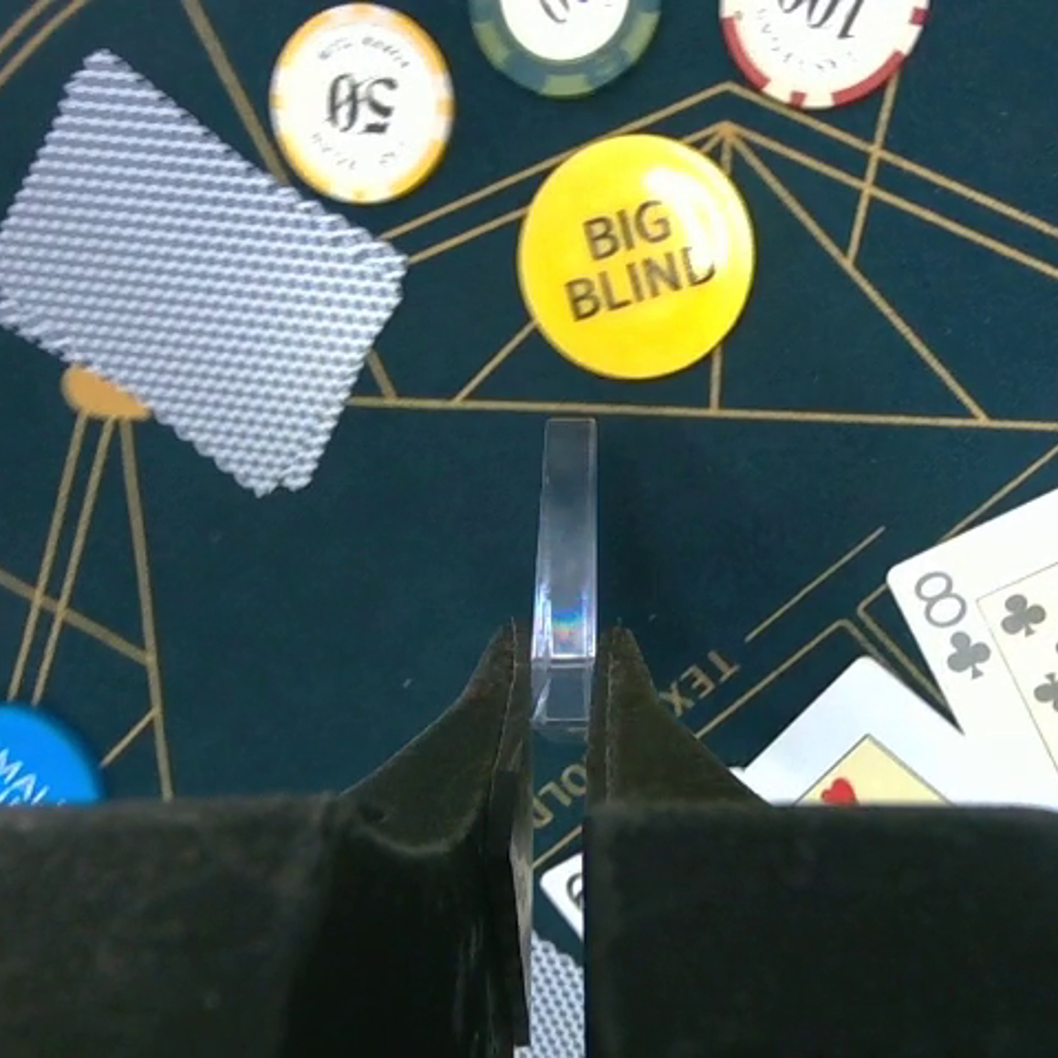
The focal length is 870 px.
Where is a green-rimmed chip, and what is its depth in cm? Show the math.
Location: (563, 49)
Endpoints: (483, 48), (644, 48)
Span in pixels = 644 - 483 = 161 px
Real span ≈ 3.4 cm
Depth = focal length · real span / span in pixels = 870 · 3.4 / 161 = 18.4 cm
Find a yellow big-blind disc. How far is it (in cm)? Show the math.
Location: (635, 263)
Endpoints: (635, 135), (635, 378)
Span in pixels = 378 - 135 = 243 px
Real span ≈ 5.0 cm
Depth = focal length · real span / span in pixels = 870 · 5.0 / 243 = 17.9 cm
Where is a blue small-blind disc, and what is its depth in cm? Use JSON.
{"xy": [3, 754], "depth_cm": 23.6}
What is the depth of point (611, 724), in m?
0.099
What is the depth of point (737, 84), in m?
0.179
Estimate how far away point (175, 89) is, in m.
0.193
